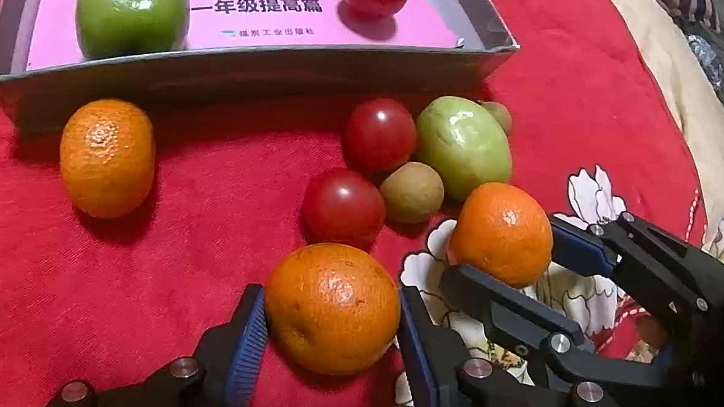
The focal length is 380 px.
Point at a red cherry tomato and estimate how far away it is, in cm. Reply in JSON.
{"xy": [341, 205], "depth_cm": 13.0}
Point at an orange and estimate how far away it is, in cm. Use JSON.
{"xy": [331, 300], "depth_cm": 10.0}
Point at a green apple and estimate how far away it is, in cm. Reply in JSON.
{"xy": [132, 5], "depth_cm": 9.6}
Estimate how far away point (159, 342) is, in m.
0.108
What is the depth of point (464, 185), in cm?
15.3
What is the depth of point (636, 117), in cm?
25.9
